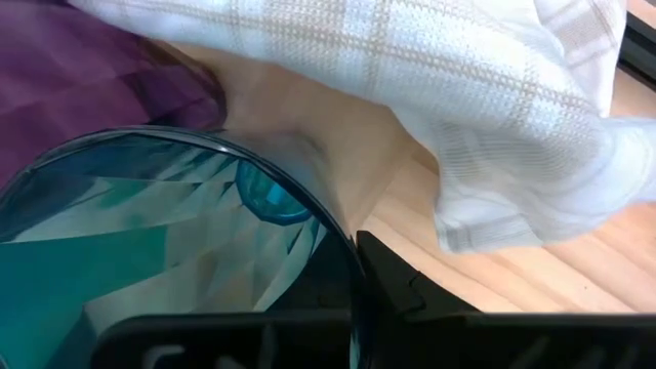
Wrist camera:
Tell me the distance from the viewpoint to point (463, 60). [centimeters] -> 7.7 cm
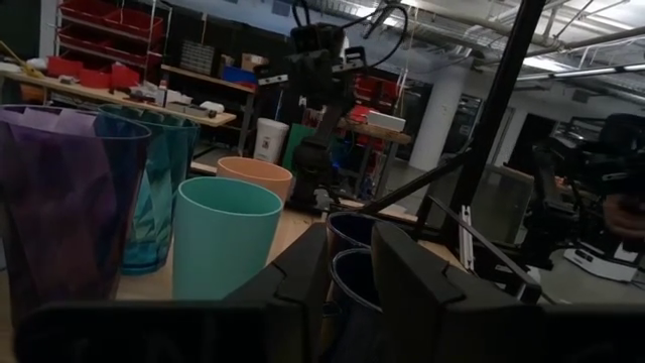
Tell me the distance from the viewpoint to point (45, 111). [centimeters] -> 24.1 cm
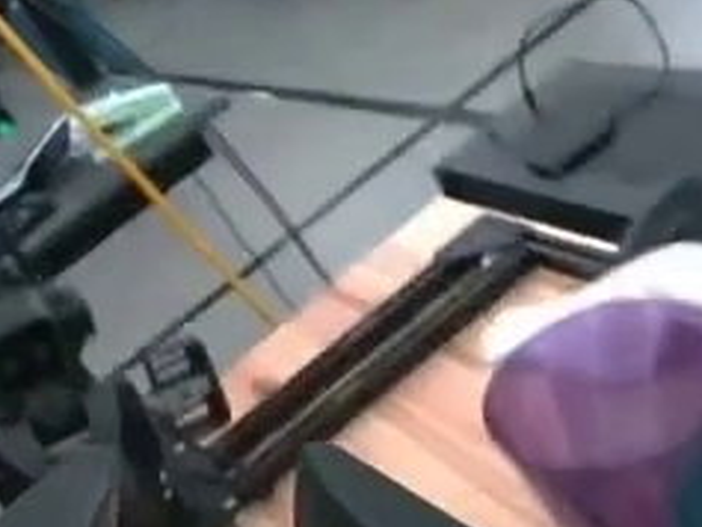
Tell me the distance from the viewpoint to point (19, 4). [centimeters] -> 130.5 cm
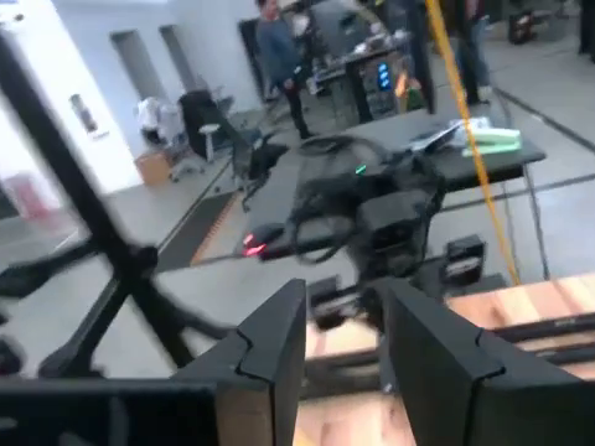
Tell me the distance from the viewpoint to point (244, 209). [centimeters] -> 386.5 cm
